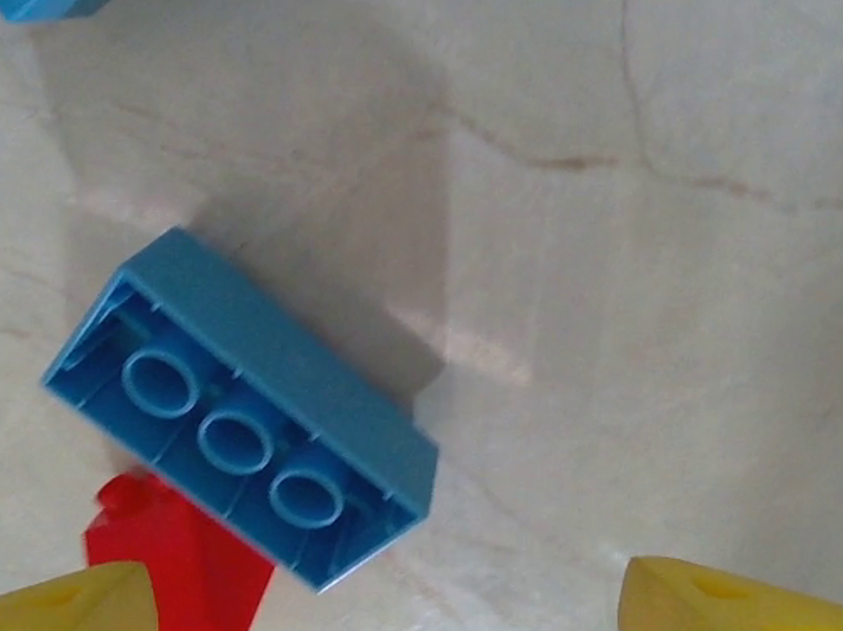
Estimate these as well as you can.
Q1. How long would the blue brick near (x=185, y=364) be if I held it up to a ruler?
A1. 2.5 in

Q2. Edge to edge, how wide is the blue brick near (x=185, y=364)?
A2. 1.4 in

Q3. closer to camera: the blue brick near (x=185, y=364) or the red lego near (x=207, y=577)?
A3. the blue brick

